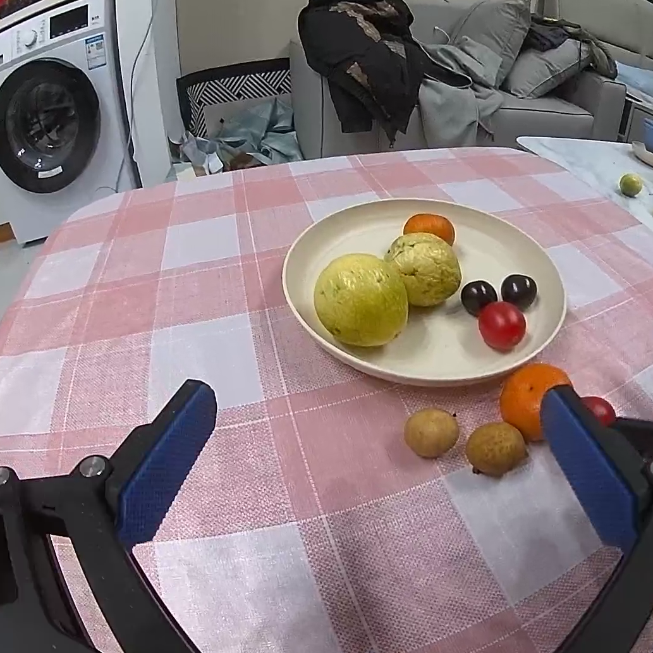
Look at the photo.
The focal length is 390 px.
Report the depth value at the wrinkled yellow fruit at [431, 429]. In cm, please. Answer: 16.9 centimeters
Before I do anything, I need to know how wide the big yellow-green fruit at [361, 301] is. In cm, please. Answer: 5.3 centimeters
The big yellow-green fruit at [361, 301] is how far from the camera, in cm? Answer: 20.5 centimeters
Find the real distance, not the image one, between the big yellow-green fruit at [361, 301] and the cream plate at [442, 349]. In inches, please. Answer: 2.5 inches
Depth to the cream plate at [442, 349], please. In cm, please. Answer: 23.2 centimeters
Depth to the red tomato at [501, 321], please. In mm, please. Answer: 221 millimeters
